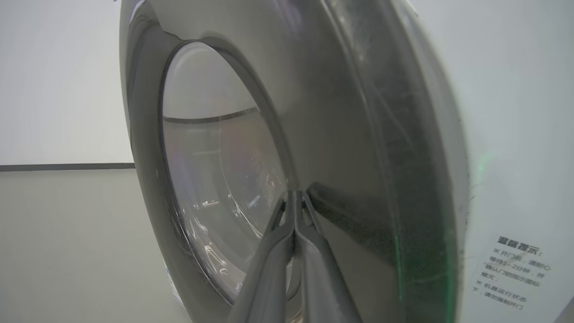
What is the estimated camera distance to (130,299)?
1.975ft

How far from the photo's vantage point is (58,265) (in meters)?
0.697

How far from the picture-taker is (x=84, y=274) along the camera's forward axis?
669mm

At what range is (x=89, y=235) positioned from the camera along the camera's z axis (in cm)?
84.6

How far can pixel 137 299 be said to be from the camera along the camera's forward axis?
1.977 ft

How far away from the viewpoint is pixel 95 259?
0.732m

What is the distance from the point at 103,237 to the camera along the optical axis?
83.8 centimetres

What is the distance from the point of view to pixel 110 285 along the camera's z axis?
25.29 inches

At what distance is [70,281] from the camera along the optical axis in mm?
641
